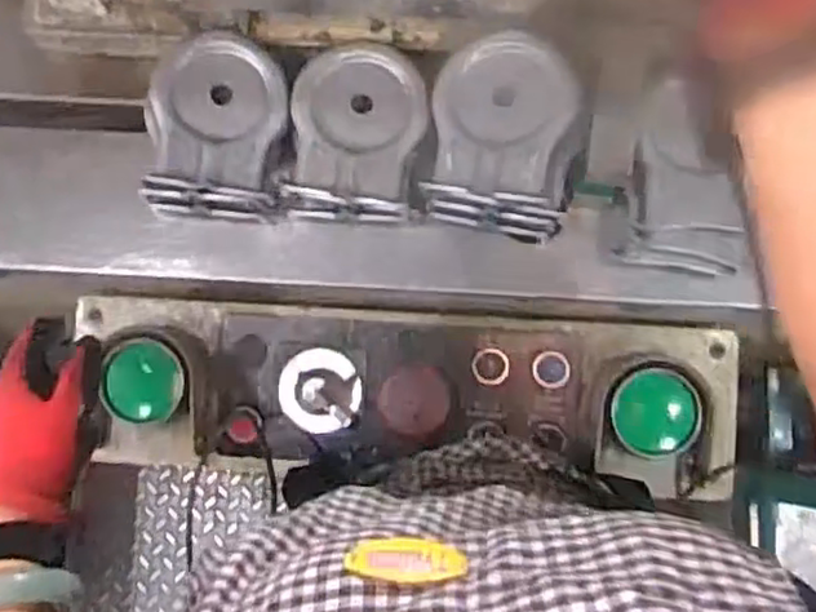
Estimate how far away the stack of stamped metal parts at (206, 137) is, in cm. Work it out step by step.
Opposite edges: (216, 30), (218, 218)
Actual size ≈ 14.6 cm
Size in pixels = √((218 − 216)² + (218 − 30)²) = 188 px
Focal length ≈ 840 px
Distance from the camera = focal length × actual size ÷ size in pixels = 840 × 14.6 ÷ 188 = 65.2 cm
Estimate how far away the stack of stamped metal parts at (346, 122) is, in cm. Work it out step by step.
Opposite edges: (357, 44), (357, 220)
Actual size ≈ 13.3 cm
Size in pixels = 220 − 44 = 176 px
Distance from the camera = focal length × actual size ÷ size in pixels = 840 × 13.3 ÷ 176 = 63.5 cm
